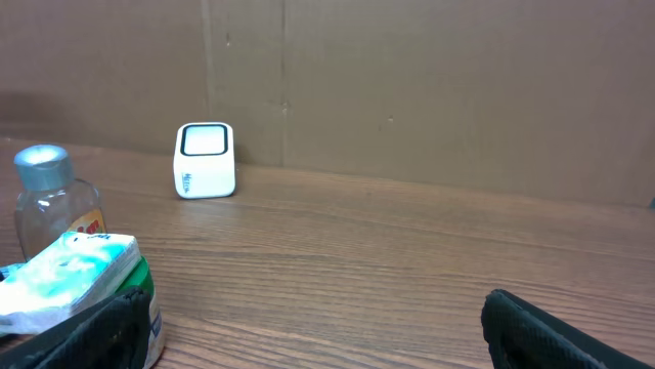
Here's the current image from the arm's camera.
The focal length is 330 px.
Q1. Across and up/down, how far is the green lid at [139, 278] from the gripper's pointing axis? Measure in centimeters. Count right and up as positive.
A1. (-13.7, -9.3)

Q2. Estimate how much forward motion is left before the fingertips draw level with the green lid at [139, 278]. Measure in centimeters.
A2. 11.9

